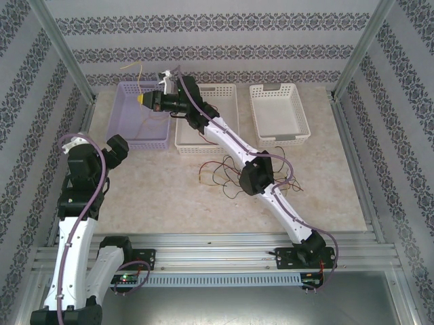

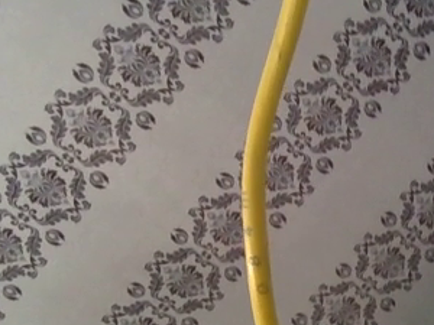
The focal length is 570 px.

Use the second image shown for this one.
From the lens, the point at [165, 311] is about 48.3 cm away.
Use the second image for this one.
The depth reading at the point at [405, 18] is 44.0 cm.
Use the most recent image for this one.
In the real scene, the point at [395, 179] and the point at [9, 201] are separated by 31.0 cm, point to point.
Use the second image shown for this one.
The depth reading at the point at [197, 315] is 48.6 cm.
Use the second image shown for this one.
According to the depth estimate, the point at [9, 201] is 45.4 cm from the camera.
